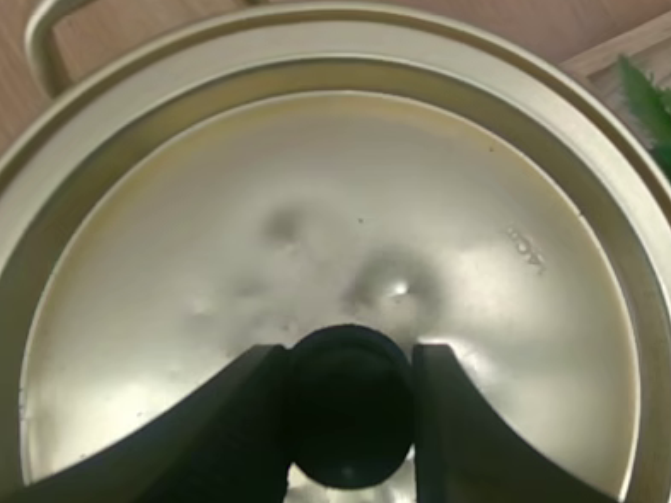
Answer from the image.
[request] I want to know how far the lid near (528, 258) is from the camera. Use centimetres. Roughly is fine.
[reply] Roughly 15 centimetres
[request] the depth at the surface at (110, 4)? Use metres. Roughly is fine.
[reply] Roughly 0.23 metres
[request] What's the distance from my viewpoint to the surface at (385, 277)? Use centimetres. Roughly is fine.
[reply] Roughly 15 centimetres
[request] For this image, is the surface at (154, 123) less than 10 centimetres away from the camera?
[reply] No
